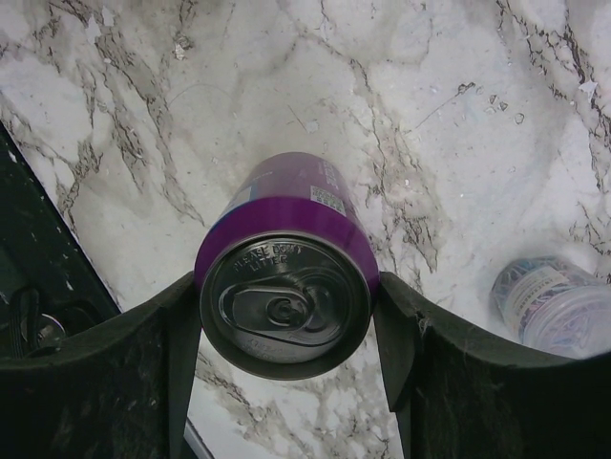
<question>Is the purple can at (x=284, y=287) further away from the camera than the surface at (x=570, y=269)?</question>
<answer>No.</answer>
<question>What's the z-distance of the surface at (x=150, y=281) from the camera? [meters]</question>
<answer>I'd estimate 0.245 meters.</answer>
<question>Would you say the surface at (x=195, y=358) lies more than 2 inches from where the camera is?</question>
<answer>Yes.</answer>
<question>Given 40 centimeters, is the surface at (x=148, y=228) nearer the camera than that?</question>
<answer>Yes.</answer>
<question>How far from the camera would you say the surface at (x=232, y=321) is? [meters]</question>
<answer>Roughly 0.119 meters.</answer>
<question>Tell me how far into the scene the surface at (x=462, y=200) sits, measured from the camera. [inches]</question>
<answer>Its depth is about 8.8 inches.</answer>
